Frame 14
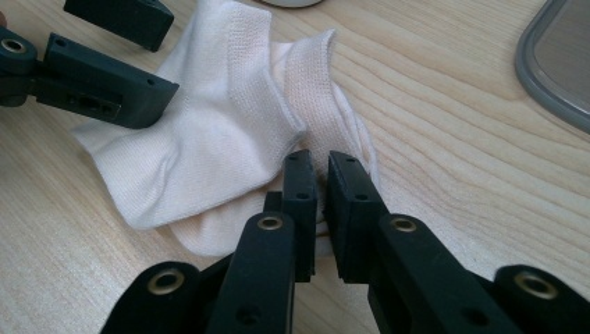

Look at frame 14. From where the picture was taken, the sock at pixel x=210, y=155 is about 10 cm away.
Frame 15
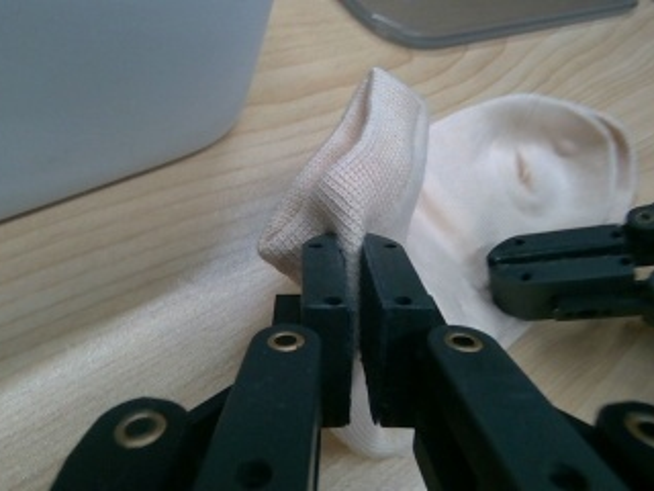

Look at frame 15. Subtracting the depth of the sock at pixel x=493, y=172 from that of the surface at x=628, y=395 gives -3 cm.
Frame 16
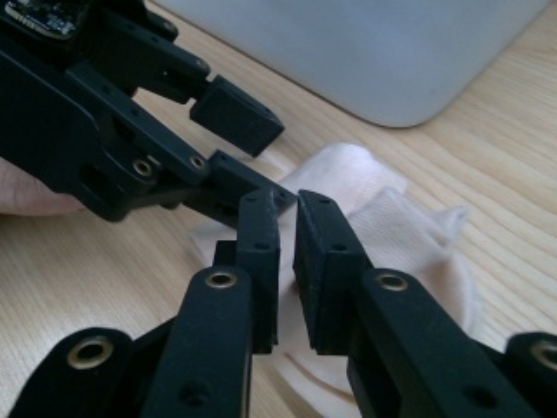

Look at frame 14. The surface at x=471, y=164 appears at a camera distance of 12 cm.
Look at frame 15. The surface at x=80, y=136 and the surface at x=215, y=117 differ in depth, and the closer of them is the surface at x=80, y=136.
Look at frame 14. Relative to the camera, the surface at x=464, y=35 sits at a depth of 16 cm.
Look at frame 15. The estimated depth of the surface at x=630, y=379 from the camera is 17 cm.
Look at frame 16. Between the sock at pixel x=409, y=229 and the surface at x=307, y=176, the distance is 6 cm.
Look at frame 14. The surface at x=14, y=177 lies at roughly 12 cm from the camera.
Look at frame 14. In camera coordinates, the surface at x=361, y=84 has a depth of 14 cm.
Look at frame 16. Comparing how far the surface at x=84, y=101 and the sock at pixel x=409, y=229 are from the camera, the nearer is the surface at x=84, y=101.
